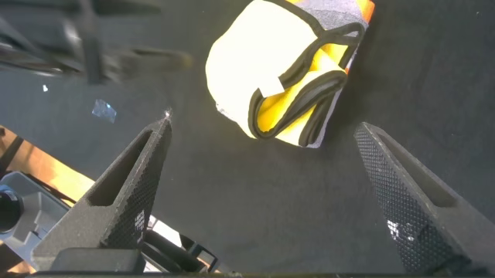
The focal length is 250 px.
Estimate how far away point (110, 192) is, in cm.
8.6
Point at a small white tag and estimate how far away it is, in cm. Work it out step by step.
Pixel: (271, 86)
Edges: (259, 89), (280, 83)
Size in pixels = √((280 - 259)² + (89 - 83)²) = 22 px
Actual size ≈ 2.4 cm
Distance = focal length × actual size / size in pixels = 250 × 2.4 / 22 = 27.3 cm
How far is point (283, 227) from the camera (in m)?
0.40
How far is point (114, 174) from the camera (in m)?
0.09
